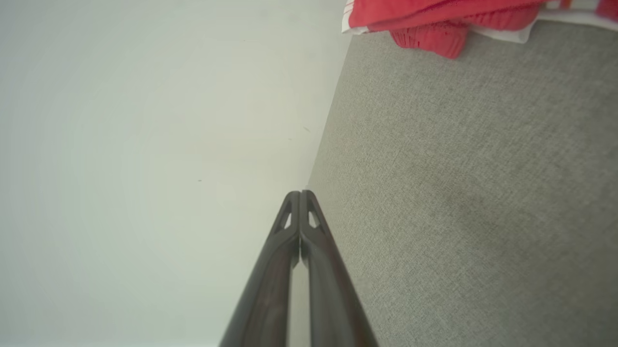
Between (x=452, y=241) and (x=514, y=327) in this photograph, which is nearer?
(x=514, y=327)

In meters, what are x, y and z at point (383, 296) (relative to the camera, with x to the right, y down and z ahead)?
(0.064, 0.093, 0.207)

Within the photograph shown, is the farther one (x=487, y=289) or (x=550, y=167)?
(x=487, y=289)

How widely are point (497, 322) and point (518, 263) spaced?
0.04m

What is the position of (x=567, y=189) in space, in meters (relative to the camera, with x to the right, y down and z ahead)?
(0.114, -0.001, 0.100)

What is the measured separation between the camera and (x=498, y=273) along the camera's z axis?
4.88 inches

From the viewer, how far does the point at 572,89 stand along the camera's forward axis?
100mm

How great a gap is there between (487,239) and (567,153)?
56 mm

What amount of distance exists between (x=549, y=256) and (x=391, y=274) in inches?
4.44

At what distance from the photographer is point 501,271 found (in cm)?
12.2

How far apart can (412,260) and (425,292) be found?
0.079ft

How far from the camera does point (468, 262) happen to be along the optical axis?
13.9cm

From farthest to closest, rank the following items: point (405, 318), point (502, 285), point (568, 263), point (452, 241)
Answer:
point (405, 318), point (452, 241), point (502, 285), point (568, 263)

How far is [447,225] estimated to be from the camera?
155 mm

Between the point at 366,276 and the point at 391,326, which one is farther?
the point at 366,276

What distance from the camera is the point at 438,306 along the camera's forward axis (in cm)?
15.5

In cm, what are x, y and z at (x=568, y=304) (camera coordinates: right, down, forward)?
(11.1, 4.9, 9.5)

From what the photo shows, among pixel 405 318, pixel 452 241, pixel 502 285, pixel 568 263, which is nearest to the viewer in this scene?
pixel 568 263

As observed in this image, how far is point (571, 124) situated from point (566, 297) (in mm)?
77

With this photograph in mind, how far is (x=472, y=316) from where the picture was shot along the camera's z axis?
5.28 inches

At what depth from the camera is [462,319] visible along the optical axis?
139 millimetres

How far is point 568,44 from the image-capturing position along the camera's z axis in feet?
0.33

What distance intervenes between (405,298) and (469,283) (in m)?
0.06
